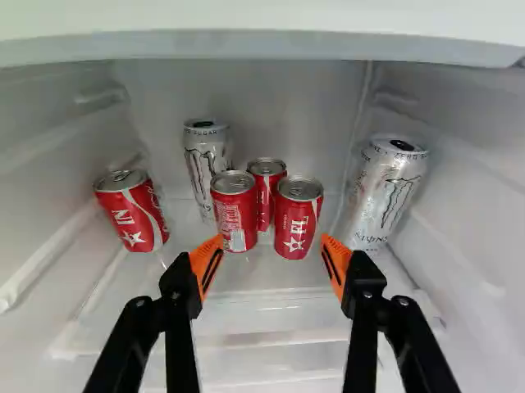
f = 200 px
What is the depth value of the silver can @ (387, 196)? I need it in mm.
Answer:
About 205 mm
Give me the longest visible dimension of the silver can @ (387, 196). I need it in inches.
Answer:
About 5.4 in
